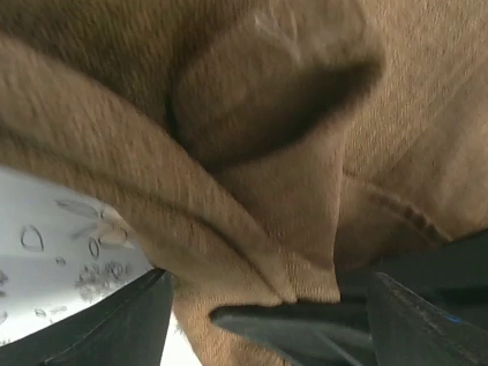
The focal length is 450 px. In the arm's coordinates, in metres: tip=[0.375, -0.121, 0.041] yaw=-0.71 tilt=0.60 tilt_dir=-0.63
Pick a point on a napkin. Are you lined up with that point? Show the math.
Napkin: pixel (430, 61)
Going straight down, the gripper lands at: (267, 281)
Offset right in the image: about 0.078 m
Offset up in the image: about 0.047 m
Image right, in the arm's axes = (cos(yaw), sin(yaw)) = (cos(-0.71), sin(-0.71)) = (0.758, -0.652)
Image up, in the arm's axes = (-sin(yaw), cos(yaw)) = (0.652, 0.758)
Move = offset right * image right + offset up * image up = 0.078 * (0.758, -0.652) + 0.047 * (0.652, 0.758) = (0.090, -0.015) m
Target = tip + move = (0.375, -0.121) + (0.090, -0.015) = (0.465, -0.136) m
Distance to move = sqrt(0.090^2 + (-0.015)^2) = 0.091 m
Lined up (within 0.02 m)? 0.091 >= 0.02, so no
